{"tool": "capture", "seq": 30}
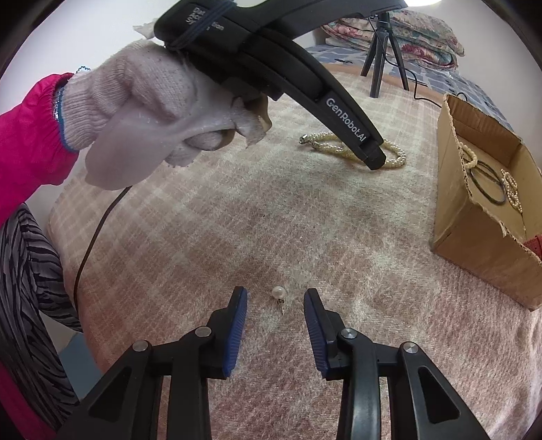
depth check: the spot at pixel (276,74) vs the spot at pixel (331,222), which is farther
The spot at pixel (331,222)
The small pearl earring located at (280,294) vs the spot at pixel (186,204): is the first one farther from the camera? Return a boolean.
False
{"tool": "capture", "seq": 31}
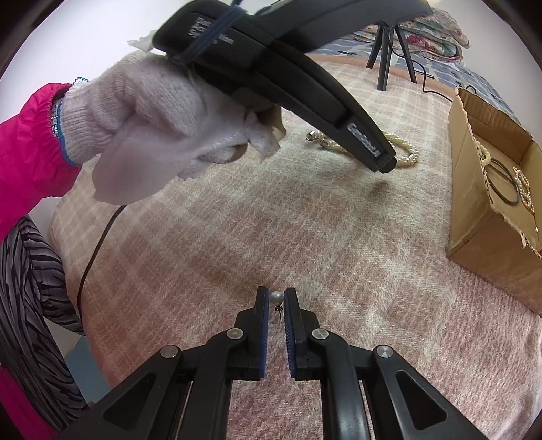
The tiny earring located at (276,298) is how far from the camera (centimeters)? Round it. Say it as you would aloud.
Thirteen centimetres
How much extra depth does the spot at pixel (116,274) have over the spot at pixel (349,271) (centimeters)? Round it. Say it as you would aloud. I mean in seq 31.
Four centimetres
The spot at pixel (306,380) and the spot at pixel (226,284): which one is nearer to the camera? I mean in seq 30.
The spot at pixel (306,380)
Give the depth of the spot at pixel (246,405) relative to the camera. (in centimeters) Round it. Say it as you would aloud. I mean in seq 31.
Nine centimetres
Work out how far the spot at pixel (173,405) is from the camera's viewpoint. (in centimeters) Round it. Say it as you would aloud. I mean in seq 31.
Four centimetres
